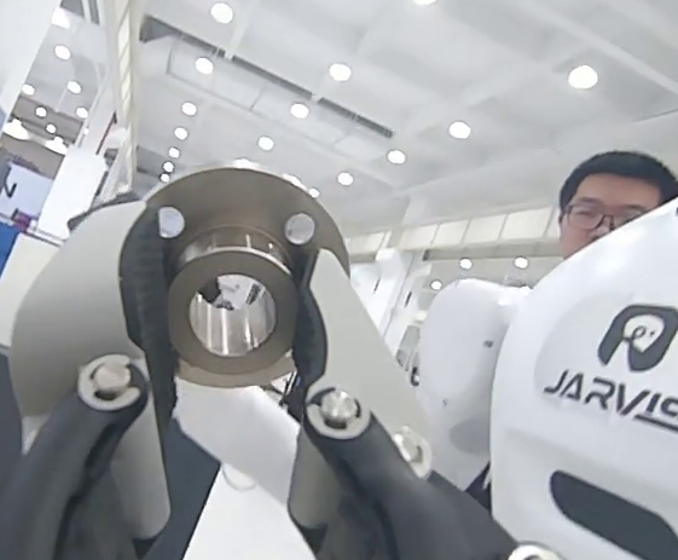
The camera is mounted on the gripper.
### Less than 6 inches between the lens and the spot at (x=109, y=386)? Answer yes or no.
Yes

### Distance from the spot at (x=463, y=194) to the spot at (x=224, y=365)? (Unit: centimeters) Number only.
773.8

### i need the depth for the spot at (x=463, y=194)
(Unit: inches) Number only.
300.6

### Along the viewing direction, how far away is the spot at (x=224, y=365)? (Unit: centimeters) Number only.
13.6

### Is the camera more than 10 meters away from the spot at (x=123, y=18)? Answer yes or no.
No

